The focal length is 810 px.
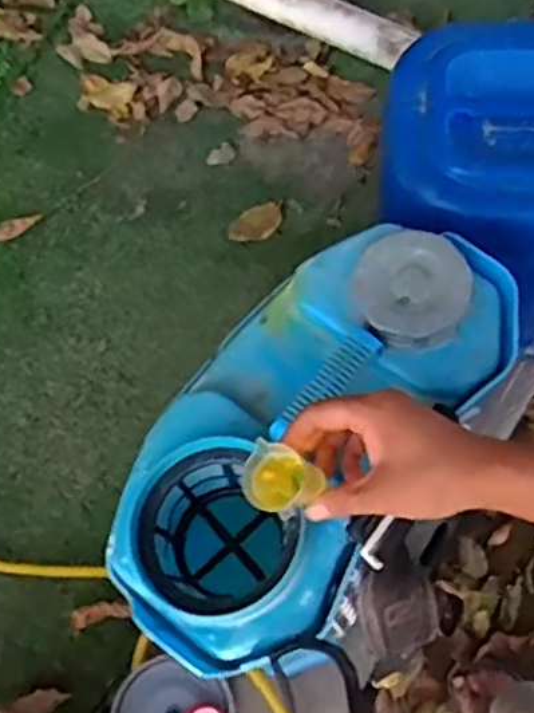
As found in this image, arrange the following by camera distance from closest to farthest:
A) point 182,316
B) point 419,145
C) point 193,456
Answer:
1. point 193,456
2. point 419,145
3. point 182,316

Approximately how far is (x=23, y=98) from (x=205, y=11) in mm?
376

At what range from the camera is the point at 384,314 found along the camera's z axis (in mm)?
626

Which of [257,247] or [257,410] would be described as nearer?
[257,410]

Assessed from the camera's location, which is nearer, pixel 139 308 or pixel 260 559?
pixel 260 559

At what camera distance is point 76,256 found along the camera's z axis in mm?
1303

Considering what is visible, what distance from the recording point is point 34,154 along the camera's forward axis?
1386 millimetres

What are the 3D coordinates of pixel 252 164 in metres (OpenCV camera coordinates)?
(-0.023, -0.342, 1.411)

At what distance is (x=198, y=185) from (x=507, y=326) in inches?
31.75

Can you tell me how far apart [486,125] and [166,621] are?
1.871 ft

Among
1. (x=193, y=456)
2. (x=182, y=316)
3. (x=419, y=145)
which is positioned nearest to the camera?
(x=193, y=456)

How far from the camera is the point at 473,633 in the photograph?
1.383 metres

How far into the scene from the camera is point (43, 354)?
1231 mm

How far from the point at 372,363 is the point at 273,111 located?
91.6 centimetres

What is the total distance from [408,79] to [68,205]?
2.263ft

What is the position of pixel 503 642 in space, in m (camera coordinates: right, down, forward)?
(0.400, 0.475, 1.363)

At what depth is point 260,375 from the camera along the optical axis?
0.670 m

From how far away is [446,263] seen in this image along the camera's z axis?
64.7 centimetres

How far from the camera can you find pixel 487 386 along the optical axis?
658 mm

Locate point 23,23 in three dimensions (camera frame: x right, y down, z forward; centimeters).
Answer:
(-45.5, -62.9, 151.7)

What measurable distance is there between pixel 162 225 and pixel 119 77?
0.353 meters

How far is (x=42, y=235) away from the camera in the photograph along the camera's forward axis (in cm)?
131.7

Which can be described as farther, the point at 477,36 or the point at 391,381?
the point at 477,36
